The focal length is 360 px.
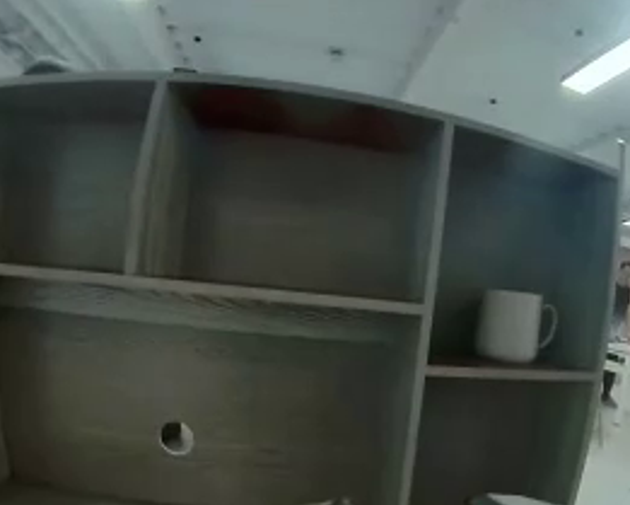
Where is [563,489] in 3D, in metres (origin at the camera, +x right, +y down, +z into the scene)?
(0.335, 0.325, 0.358)

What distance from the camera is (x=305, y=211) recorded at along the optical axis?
20.19 inches

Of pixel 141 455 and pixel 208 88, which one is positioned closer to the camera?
pixel 208 88

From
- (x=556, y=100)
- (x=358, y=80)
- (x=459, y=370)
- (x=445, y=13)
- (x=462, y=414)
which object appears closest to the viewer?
(x=459, y=370)

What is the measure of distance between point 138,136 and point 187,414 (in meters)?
0.39

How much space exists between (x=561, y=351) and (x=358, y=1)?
2673mm

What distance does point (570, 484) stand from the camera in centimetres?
34.9

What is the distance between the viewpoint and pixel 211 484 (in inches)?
18.91

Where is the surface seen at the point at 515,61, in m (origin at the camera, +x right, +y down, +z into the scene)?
(1.454, -1.561, 2.481)

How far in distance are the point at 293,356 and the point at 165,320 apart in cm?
18.0

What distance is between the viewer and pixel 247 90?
1.312ft

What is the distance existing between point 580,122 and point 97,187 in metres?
3.96

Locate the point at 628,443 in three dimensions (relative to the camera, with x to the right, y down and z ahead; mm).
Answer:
(2760, 1649, 2178)

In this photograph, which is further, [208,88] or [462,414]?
[462,414]

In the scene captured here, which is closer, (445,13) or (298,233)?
(298,233)

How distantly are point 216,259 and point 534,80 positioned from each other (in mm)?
3212

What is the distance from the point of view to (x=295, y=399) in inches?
19.33

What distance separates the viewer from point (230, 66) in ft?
11.45

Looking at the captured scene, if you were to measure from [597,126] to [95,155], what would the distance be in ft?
13.33

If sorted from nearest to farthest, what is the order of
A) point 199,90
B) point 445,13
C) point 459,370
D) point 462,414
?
point 459,370 < point 199,90 < point 462,414 < point 445,13

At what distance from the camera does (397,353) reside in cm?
45.1

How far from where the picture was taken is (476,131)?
388mm

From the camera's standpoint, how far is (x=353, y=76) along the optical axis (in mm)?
3323
